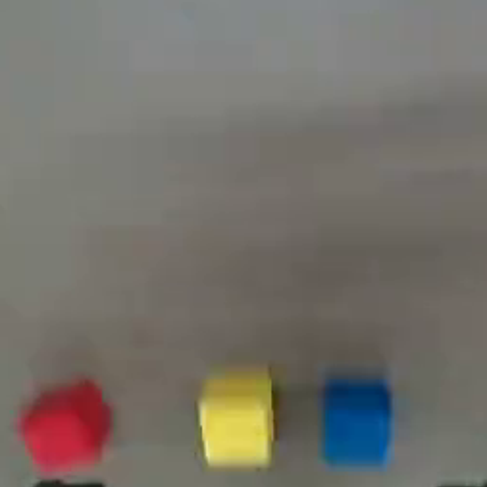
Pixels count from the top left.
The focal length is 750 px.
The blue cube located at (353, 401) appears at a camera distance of 55.9 centimetres.
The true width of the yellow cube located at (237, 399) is 5.3 centimetres.
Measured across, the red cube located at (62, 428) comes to 6.7 centimetres.
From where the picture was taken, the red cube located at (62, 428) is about 56.0 centimetres away.
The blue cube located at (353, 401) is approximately 4.8 centimetres in width.
